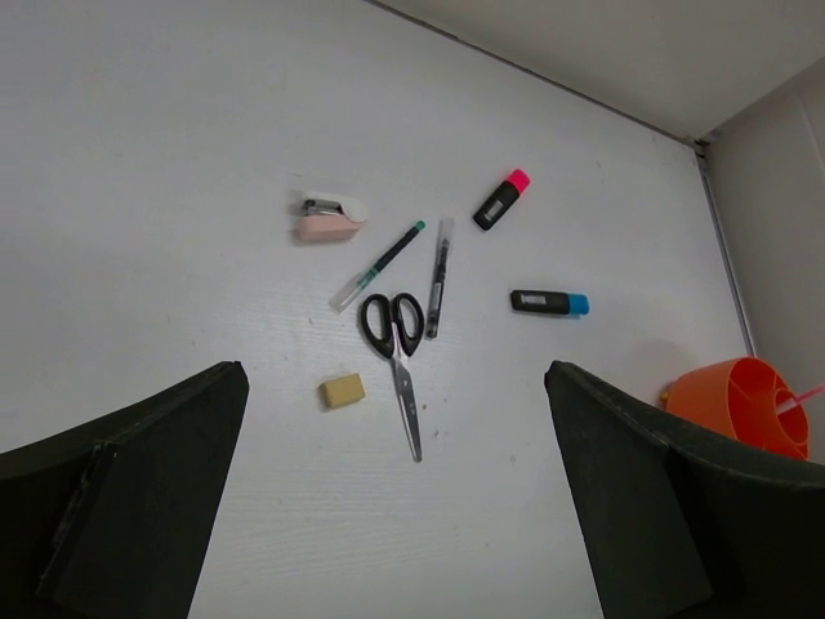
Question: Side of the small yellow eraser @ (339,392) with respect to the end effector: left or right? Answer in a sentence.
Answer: In the photo, the small yellow eraser @ (339,392) is found to the left of the gripper.

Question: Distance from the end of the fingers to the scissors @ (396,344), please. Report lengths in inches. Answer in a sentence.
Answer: Measured at the fingertips, my distance to the scissors @ (396,344) is 12.7 in.

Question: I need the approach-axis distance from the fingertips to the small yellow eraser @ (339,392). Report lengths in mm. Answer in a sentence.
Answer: The forward distance from the fingertips along the tool axis to the small yellow eraser @ (339,392) is 136 mm.

